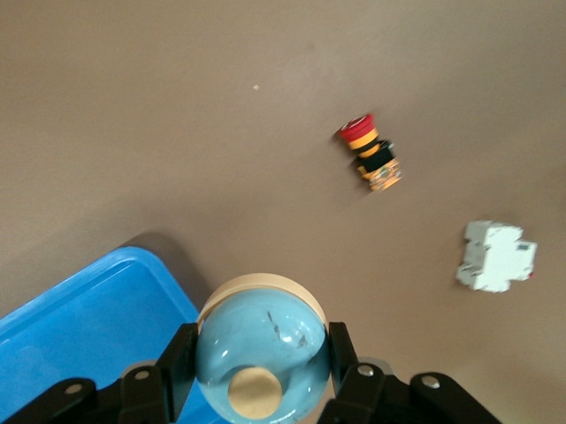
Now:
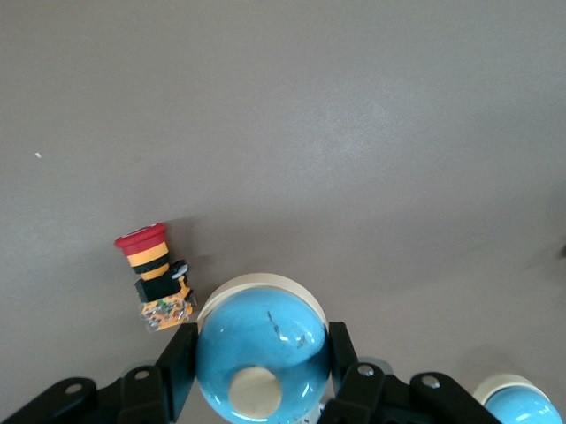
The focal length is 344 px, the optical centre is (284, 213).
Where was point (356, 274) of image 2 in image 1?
[494, 122]
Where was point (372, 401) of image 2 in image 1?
on the gripper
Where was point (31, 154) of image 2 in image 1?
[251, 88]
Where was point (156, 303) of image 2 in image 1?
[380, 170]
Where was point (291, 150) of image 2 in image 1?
[438, 41]
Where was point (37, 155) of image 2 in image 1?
[255, 87]
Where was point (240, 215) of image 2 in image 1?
[411, 98]
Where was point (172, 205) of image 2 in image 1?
[362, 102]
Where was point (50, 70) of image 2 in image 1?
[253, 16]
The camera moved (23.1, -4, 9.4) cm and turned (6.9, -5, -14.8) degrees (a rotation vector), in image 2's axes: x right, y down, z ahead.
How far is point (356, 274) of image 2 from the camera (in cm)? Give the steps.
Match in image 1: (494, 122)
Lens distortion: small
With the camera's turn undone = (494, 122) rotated by (-6.9, 5, 14.8) degrees = (546, 223)
Parallax in x = 546 - 356 = 190 px
Pixels from centre = 546 - 284 = 262 px
Depth = (focal length * move right - pixels from centre * move ahead) / parallax = (344 * 23.1 - 262 * 9.4) / 190 = (7946.4 - 2462.8) / 190 = 5483.6 / 190 = 28.9 cm
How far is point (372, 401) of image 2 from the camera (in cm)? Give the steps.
Match in image 1: it moves with the camera, so can't triangulate
Depth by eye: about 9.6 cm
